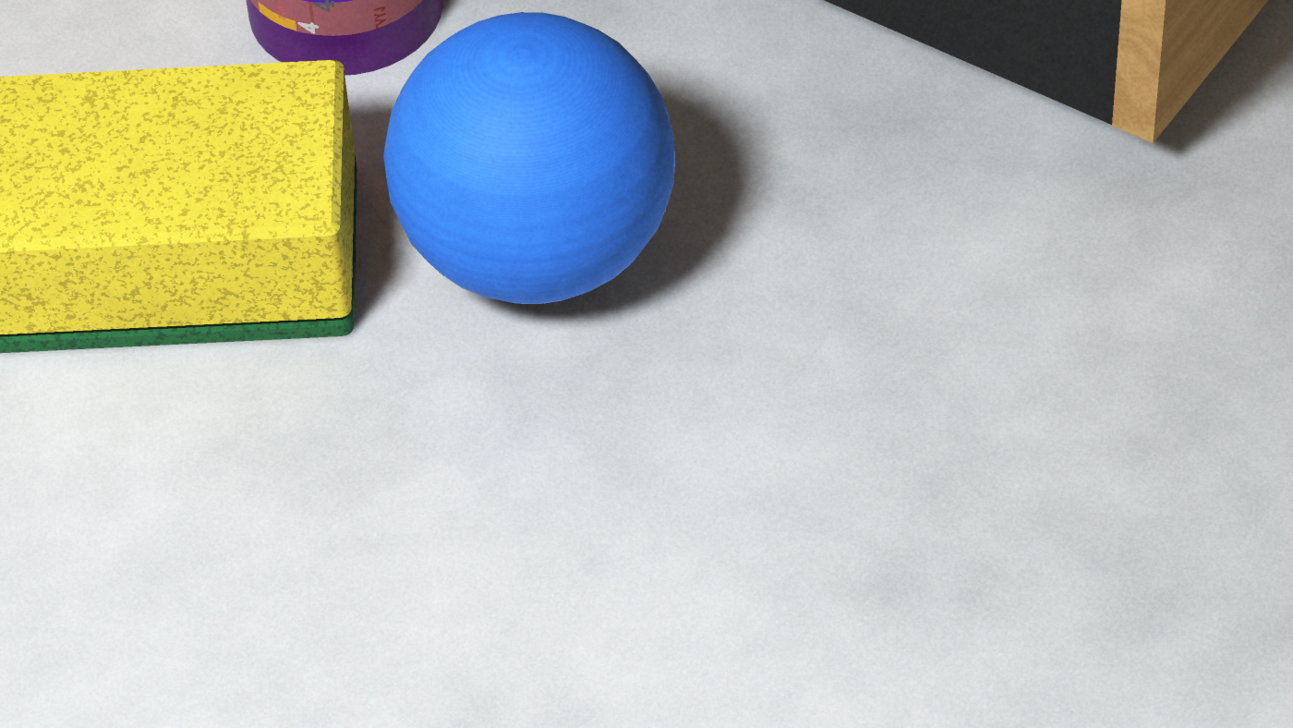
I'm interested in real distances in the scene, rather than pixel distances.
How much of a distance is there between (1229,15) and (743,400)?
0.168 meters

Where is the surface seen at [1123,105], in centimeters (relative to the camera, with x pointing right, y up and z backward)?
(12.2, 6.6, -99.5)

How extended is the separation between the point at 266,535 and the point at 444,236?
0.277ft

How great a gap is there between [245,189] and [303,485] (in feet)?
0.246

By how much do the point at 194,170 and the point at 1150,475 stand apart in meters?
0.247

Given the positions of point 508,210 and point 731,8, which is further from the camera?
point 731,8

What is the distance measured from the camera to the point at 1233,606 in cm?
91.6

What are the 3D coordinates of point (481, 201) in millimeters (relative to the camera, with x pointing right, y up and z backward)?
(-40, 39, -937)

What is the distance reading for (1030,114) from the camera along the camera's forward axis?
1025mm

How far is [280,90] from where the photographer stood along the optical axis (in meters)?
0.983

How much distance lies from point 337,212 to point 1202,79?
230mm

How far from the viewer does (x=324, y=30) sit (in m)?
1.031

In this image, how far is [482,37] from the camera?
950 mm

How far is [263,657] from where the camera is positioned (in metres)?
0.916

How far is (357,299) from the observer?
990mm

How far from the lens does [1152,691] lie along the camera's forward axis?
0.900 m

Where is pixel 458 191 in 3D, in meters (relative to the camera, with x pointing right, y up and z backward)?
(-0.045, 0.042, -0.939)

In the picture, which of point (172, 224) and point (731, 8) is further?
point (731, 8)

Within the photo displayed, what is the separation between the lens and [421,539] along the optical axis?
0.938 m

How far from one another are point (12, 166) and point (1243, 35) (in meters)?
0.328
